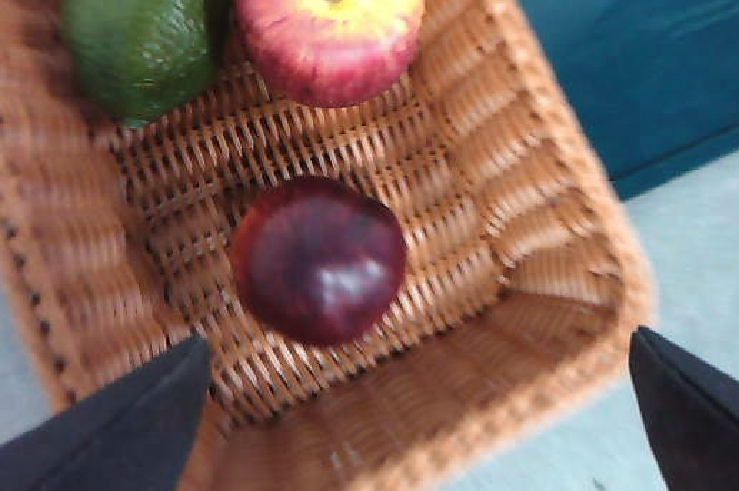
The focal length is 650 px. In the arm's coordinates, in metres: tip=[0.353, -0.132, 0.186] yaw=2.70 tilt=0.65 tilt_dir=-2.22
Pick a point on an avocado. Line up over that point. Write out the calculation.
Avocado: pixel (142, 6)
Where the gripper would land: (369, 364)
Gap right in the image ≈ -0.085 m
Gap up in the image ≈ 0.119 m
Image right, in the arm's axes = (cos(yaw), sin(yaw)) = (cos(2.70), sin(2.70)) = (-0.904, 0.427)
Image up, in the arm's axes = (-sin(yaw), cos(yaw)) = (-0.427, -0.904)
Move = gap right × image right + gap up × image up = -0.085 × (-0.904, 0.427) + 0.119 × (-0.427, -0.904) = (0.026, -0.144) m
Target = tip + move = (0.353, -0.132) + (0.026, -0.144) = (0.379, -0.276) m
Distance to move = √(0.026² + (-0.144)²) = 0.146 m
Lined up before moving (within 0.02 m)? 0.146 ≥ 0.02, so no
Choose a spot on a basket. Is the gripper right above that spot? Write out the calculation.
Basket: pixel (555, 207)
Where the gripper would land: (369, 364)
Gap right in the image ≈ 0.067 m
Gap up in the image ≈ 0.058 m
Image right, in the arm's axes = (cos(yaw), sin(yaw)) = (cos(2.70), sin(2.70)) = (-0.904, 0.427)
Image up, in the arm's axes = (-sin(yaw), cos(yaw)) = (-0.427, -0.904)
Move = gap right × image right + gap up × image up = 0.067 × (-0.904, 0.427) + 0.058 × (-0.427, -0.904) = (-0.085, -0.024) m
Target = tip + move = (0.353, -0.132) + (-0.085, -0.024) = (0.268, -0.156) m
Distance to move = √((-0.085)² + (-0.024)²) = 0.088 m
Lined up (within 0.02 m)? 0.088 ≥ 0.02, so no
